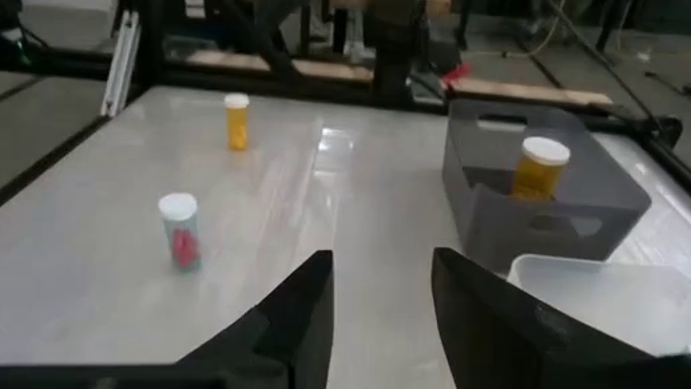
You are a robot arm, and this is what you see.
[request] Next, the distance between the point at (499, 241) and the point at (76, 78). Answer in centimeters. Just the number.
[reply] 63.9
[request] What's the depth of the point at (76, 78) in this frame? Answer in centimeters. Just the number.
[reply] 65.0
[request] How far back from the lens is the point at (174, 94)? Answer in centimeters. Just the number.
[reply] 64.5
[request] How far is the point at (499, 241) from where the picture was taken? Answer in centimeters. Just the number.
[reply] 34.9
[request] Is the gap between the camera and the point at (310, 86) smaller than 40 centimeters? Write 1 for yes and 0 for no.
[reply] 0
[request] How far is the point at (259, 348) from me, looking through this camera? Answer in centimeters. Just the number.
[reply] 6.2
